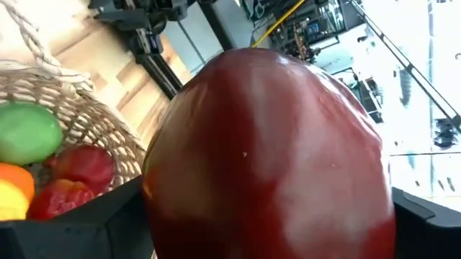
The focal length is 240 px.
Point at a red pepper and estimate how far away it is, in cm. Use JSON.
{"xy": [266, 188], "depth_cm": 5.4}
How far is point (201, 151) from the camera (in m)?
0.061
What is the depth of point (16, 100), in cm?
29.3
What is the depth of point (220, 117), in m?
0.061
